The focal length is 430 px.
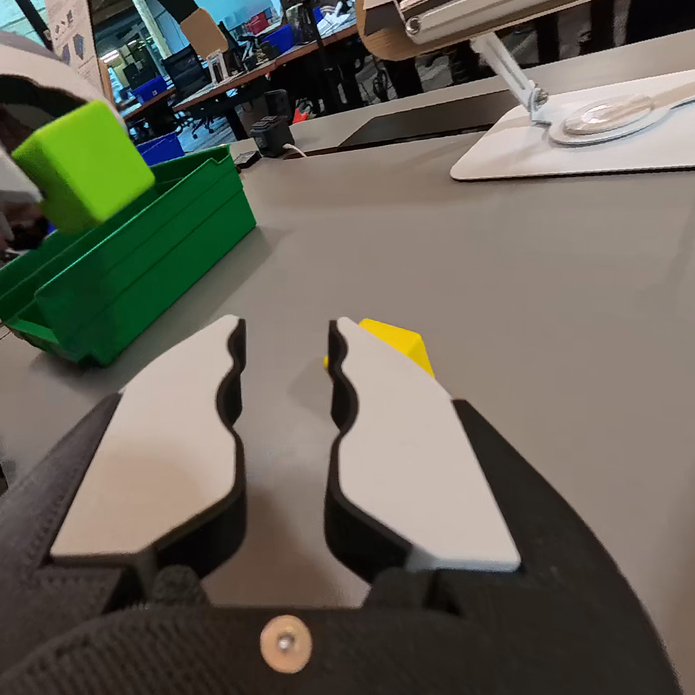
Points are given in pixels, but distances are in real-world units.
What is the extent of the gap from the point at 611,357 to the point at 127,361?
0.395 m

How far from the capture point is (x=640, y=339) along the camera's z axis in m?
0.241

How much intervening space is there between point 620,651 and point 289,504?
0.191 m

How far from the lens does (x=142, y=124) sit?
4.180m

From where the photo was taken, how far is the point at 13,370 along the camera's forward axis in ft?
1.633

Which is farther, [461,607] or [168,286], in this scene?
[168,286]

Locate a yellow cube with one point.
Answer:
(401, 344)

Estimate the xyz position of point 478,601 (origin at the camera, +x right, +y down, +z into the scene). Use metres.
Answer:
(0.017, 0.035, 0.062)

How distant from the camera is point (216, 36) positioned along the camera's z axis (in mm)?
2393

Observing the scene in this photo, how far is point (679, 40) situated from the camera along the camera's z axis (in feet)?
1.620

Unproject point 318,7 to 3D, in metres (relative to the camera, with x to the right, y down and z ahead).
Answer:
(-0.167, -1.726, 2.186)

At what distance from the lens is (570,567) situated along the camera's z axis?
69 millimetres

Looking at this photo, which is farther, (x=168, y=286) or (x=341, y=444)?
(x=168, y=286)

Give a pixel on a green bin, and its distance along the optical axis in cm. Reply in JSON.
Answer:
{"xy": [131, 282], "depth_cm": 41.7}

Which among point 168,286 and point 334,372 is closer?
point 334,372

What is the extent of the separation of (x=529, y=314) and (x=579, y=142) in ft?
0.691

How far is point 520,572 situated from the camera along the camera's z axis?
0.220 feet

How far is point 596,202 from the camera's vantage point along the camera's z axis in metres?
0.340

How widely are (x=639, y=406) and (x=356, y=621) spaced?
0.206m
